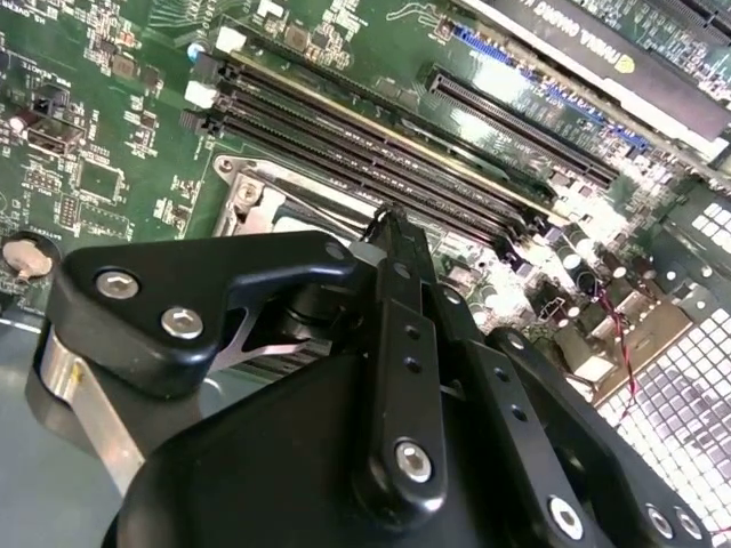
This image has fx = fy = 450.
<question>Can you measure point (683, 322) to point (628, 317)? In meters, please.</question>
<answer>0.024 m.</answer>
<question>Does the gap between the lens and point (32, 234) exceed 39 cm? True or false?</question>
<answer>False.</answer>
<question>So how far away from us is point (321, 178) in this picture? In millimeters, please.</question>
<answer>190 mm.</answer>
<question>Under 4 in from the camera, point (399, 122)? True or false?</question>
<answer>False.</answer>
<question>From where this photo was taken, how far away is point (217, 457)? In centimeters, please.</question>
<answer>6.0 cm.</answer>
